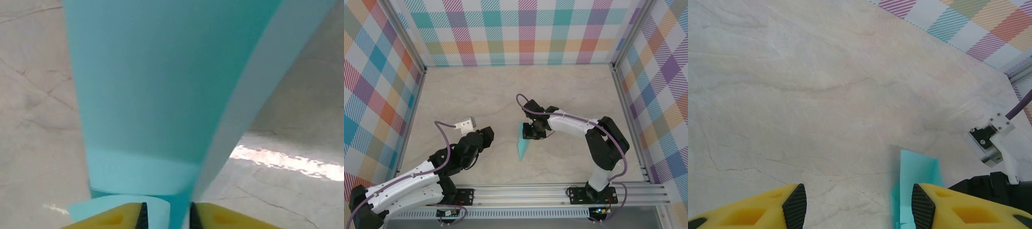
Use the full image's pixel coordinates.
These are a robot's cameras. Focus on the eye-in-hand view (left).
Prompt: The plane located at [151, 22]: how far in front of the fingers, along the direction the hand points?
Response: Still 0.045 m.

